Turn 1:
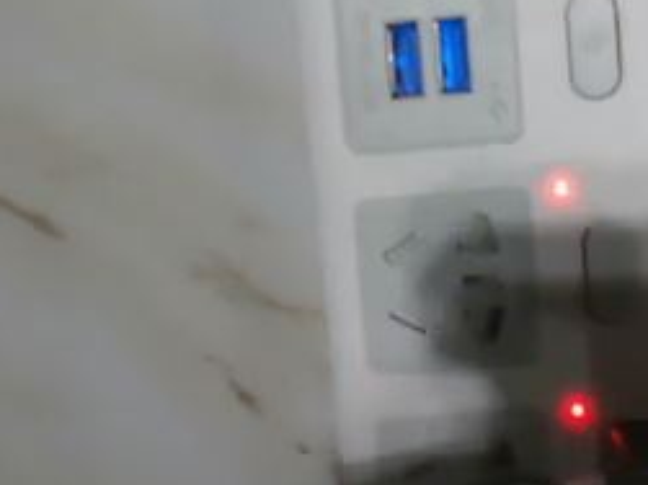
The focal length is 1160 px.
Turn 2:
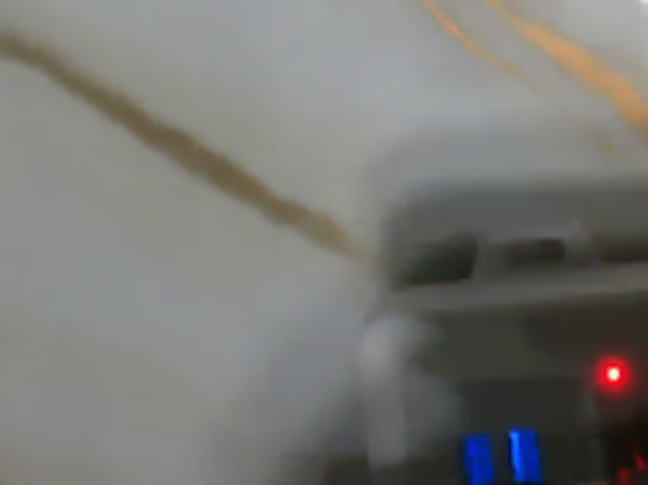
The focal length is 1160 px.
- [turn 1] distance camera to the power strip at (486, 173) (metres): 0.216
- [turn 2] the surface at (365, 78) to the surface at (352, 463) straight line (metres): 0.081
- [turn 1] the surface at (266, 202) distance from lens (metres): 0.255
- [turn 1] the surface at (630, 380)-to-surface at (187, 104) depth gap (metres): 0.039
